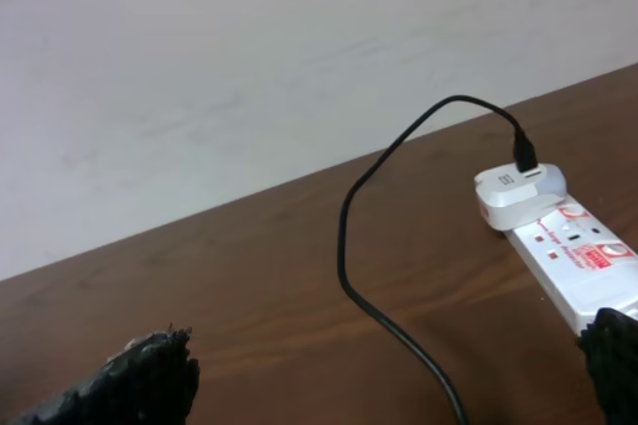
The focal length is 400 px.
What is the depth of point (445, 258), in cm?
37.1
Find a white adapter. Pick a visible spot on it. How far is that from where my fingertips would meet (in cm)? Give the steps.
Where the fingertips would meet: at (372, 357), depth ≈ 9.5 cm
White adapter: at (519, 195), depth ≈ 32.2 cm
Forward = object depth − fingertip depth = 32.2 − 9.5 = 22.7 cm
Right of the fingertips ≈ 11.7 cm
Down from the fingertips ≈ -4.7 cm
Distance = √(forward² + right² + down²) = √(22.7² + 11.7² + (-4.7)²) = 26.0 cm
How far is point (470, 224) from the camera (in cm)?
40.0
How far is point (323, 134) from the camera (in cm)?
60.0
